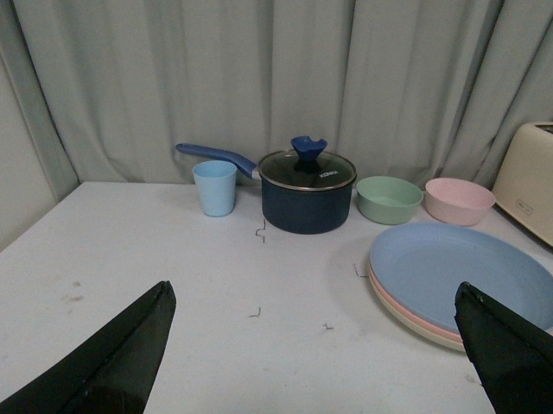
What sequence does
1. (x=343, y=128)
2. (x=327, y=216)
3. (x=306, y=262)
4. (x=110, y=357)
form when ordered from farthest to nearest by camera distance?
(x=343, y=128)
(x=327, y=216)
(x=306, y=262)
(x=110, y=357)

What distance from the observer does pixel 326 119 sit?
2.064ft

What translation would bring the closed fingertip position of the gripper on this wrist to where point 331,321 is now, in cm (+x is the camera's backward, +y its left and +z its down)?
(-32.1, -5.9, 11.3)

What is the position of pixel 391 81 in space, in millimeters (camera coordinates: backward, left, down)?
(-581, -196, -222)

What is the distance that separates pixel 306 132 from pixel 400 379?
1.442 feet

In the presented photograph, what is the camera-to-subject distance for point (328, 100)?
0.608 meters

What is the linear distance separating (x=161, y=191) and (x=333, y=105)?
0.379m

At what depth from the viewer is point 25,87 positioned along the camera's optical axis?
22.52 inches

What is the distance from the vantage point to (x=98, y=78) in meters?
0.601

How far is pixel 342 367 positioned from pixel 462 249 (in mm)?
286

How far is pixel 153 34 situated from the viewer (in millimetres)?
552

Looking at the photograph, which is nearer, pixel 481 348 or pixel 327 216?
pixel 481 348

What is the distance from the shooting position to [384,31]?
1.751ft

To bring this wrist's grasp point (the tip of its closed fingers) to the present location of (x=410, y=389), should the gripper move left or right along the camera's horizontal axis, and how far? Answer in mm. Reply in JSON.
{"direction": "right", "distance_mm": 128}

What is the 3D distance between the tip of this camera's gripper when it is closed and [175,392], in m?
0.307

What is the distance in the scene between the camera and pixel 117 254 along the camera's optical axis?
531 millimetres

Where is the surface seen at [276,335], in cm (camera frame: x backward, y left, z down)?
(-40.4, 0.0, 14.5)

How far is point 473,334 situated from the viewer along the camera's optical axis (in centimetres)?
9.1

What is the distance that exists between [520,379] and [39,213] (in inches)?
29.16

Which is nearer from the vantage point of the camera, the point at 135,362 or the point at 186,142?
the point at 135,362

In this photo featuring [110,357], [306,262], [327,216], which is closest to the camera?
[110,357]

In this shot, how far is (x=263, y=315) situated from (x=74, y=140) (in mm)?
518

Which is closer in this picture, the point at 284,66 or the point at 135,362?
the point at 135,362

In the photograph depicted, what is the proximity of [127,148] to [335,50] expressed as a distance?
43.3 centimetres

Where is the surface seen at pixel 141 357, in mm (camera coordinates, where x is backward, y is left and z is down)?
(-81, 32, 35)

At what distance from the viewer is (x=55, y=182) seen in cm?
65.9

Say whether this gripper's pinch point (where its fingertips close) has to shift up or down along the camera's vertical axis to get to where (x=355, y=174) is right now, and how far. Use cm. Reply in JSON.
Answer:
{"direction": "up", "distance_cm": 8.4}
